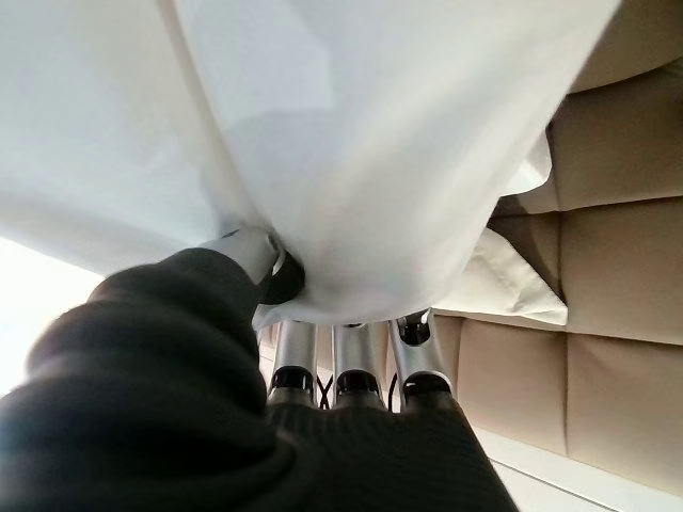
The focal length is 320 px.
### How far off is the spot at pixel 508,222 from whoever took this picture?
20.5 inches

